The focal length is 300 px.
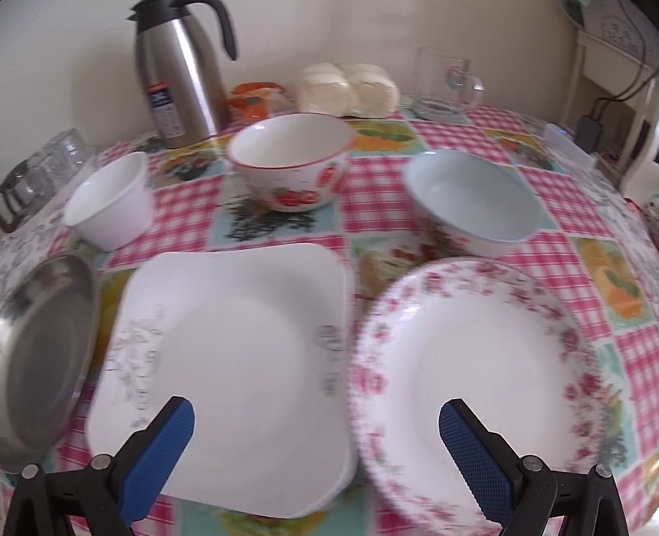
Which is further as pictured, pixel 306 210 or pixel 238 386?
pixel 306 210

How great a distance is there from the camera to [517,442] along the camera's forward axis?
132mm

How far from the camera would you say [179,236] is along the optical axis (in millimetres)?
264

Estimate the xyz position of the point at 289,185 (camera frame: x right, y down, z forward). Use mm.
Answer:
(-30, -66, 226)

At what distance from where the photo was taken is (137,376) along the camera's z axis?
0.163 meters

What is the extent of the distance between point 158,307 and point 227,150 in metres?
0.144

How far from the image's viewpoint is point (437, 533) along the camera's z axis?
0.089 metres

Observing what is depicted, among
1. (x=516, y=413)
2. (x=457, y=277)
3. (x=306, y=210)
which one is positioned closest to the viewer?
(x=516, y=413)

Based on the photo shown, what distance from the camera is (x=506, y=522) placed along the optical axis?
0.044 metres

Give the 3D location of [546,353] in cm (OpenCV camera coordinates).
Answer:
(15.8, 5.4, 16.4)

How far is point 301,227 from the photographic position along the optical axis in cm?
25.7

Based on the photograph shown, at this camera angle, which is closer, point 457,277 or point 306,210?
point 457,277

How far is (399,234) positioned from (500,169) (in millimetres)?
116

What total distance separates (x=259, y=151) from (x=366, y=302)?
18.6 cm

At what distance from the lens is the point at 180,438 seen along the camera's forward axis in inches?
3.10

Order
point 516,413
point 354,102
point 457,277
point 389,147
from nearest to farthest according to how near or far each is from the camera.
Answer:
1. point 516,413
2. point 457,277
3. point 389,147
4. point 354,102

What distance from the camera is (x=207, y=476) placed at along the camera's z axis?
0.119 metres

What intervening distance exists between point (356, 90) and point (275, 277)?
31.7cm

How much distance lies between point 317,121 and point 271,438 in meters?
0.280

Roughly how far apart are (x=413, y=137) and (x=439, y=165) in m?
0.146

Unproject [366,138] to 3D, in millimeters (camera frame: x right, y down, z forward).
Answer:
(49, -168, 354)

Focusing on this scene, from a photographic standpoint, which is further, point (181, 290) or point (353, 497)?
point (181, 290)

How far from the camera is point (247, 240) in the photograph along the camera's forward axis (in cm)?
25.1
